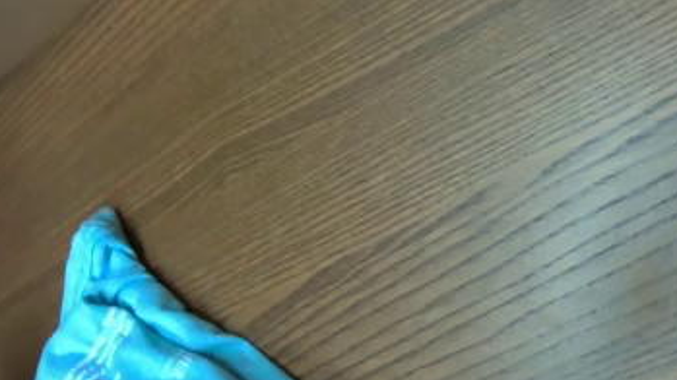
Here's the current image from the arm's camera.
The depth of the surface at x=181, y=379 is 398 millimetres.
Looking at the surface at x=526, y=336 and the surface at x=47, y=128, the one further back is the surface at x=47, y=128.
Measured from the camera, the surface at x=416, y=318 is 352 millimetres away.
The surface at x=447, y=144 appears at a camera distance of 345 millimetres.
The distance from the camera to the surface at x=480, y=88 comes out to 336 millimetres.
